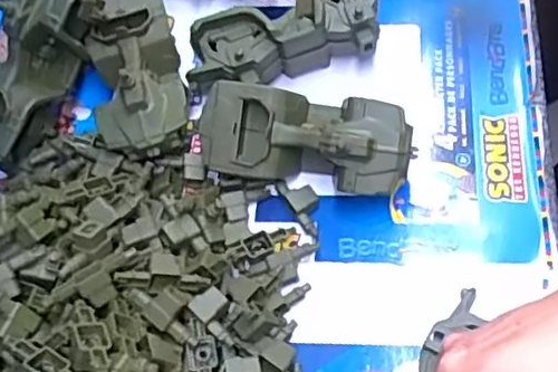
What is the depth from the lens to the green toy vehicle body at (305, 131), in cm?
58.6
